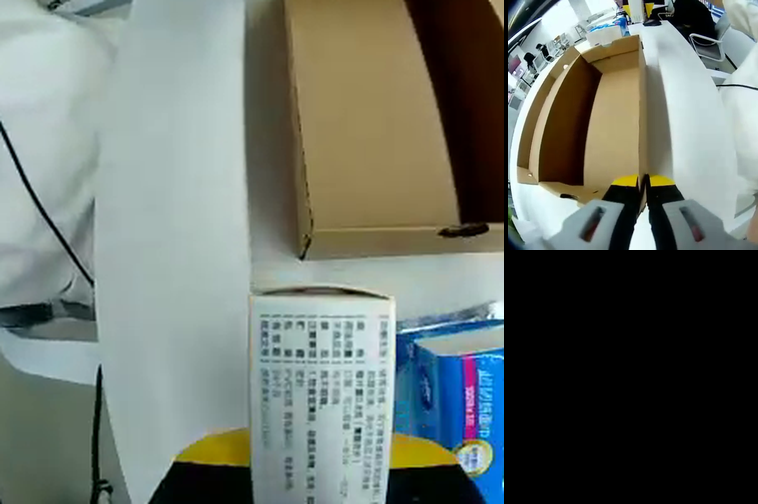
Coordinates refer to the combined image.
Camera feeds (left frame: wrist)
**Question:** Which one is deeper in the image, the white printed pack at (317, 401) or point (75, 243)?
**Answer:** point (75, 243)

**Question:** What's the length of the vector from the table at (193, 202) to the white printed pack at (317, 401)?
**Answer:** 8.3 inches

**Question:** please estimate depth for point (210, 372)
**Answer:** 9.3 inches

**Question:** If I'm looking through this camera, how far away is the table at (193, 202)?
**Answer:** 10.0 inches

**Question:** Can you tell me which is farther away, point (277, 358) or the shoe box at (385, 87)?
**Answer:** the shoe box at (385, 87)

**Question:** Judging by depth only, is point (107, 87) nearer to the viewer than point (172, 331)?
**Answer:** no

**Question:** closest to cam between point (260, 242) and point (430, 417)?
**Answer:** point (430, 417)

